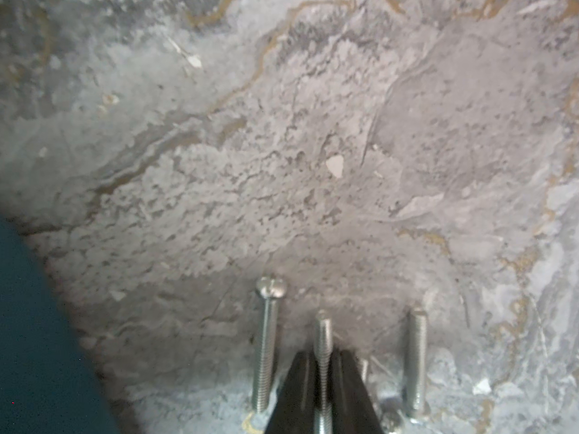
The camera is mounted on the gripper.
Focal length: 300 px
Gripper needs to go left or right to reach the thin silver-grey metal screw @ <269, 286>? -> left
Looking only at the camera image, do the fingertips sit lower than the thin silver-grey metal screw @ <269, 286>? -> yes
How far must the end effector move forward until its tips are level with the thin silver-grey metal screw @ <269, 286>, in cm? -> 0.8
